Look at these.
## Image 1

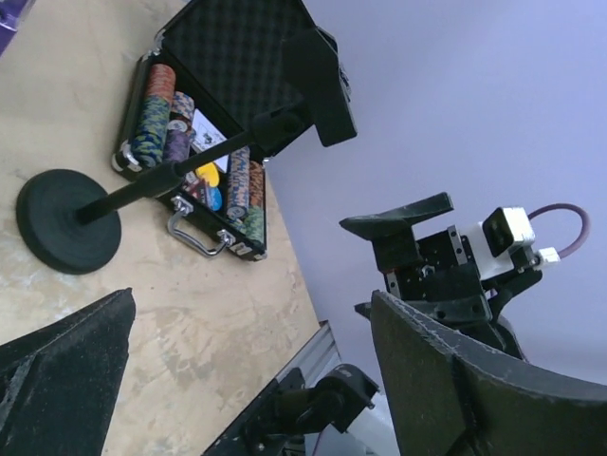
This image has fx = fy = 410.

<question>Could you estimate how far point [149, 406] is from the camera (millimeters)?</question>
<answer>418 millimetres</answer>
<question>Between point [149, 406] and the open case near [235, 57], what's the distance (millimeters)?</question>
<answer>511 millimetres</answer>
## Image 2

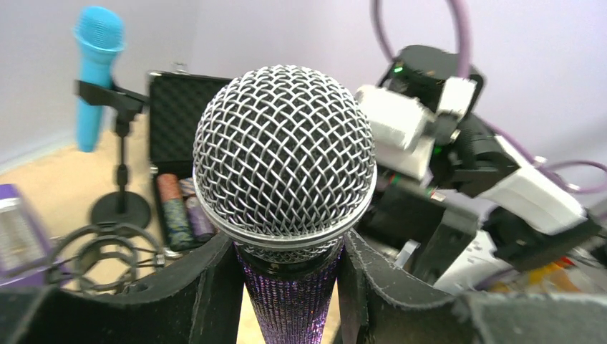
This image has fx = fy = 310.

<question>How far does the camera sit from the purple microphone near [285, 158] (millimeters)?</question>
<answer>67 millimetres</answer>
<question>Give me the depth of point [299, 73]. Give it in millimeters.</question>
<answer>76 millimetres</answer>
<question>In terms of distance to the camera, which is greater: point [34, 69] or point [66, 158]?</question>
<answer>Point [66, 158]</answer>
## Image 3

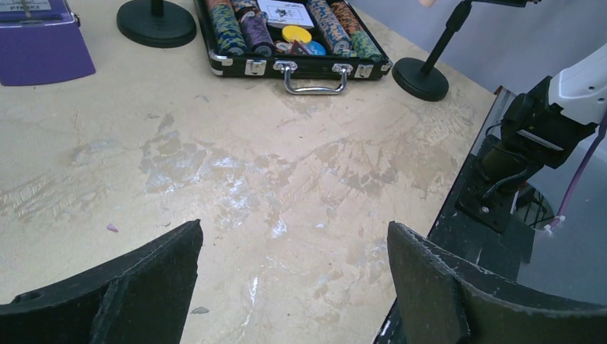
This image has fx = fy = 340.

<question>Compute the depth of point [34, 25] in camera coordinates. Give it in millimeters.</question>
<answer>357 millimetres</answer>
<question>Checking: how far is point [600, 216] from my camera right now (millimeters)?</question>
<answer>515 millimetres</answer>
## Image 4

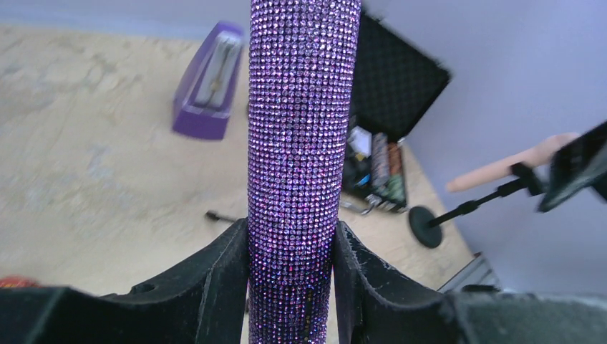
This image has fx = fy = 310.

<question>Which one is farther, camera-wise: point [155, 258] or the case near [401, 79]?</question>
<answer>The case near [401, 79]</answer>
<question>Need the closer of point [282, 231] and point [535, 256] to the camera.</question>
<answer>Point [282, 231]</answer>
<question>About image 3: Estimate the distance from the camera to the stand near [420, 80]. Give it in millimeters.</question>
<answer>603 millimetres</answer>
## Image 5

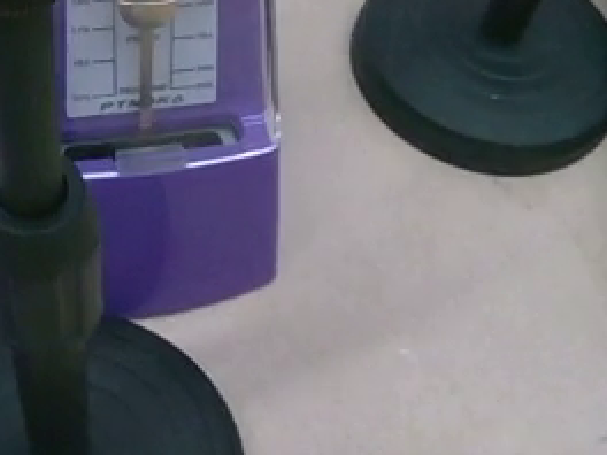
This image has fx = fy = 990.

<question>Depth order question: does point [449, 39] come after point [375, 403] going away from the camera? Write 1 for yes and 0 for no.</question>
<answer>1</answer>
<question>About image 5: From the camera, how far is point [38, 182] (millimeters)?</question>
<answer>160 millimetres</answer>
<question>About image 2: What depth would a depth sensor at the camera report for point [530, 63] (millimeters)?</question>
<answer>566 millimetres</answer>
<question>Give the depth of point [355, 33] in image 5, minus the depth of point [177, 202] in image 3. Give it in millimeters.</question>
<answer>58 millimetres</answer>
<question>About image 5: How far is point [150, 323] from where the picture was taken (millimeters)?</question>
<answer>326 millimetres</answer>
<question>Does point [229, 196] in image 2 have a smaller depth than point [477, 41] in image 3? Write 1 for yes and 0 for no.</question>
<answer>1</answer>
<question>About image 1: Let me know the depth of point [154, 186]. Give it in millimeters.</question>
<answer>341 millimetres</answer>
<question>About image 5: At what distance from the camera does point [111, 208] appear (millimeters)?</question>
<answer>285 millimetres</answer>
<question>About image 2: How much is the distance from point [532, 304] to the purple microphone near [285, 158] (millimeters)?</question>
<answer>48 millimetres</answer>
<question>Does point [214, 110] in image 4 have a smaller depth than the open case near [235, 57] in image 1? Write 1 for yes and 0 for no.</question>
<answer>1</answer>
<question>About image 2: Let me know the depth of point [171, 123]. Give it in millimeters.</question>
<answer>657 millimetres</answer>
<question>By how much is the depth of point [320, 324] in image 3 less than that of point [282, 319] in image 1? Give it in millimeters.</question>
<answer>421 millimetres</answer>
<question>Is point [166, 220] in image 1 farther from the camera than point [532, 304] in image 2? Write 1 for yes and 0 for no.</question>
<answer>1</answer>
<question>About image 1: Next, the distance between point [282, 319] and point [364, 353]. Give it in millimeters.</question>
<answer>242 millimetres</answer>
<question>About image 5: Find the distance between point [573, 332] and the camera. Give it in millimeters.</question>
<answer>352 millimetres</answer>
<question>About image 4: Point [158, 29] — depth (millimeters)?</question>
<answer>630 millimetres</answer>
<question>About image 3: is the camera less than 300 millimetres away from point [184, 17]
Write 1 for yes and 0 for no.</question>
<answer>0</answer>
